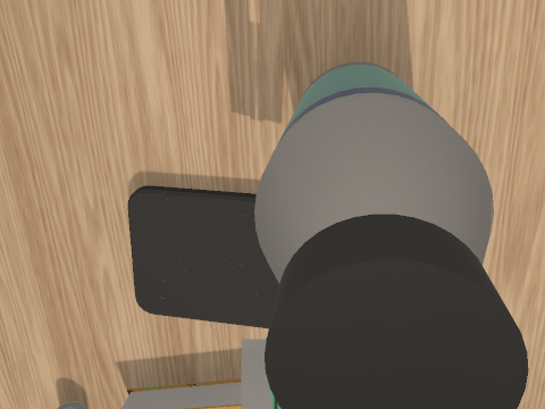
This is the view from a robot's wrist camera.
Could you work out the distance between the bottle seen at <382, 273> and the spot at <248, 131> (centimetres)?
Around 15.9 cm.

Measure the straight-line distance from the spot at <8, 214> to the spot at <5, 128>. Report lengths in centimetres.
Estimated: 4.6 cm.

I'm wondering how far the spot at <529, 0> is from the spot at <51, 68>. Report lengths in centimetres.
Roughly 19.5 cm in a straight line.

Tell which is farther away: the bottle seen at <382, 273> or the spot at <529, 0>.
Looks like the spot at <529, 0>.

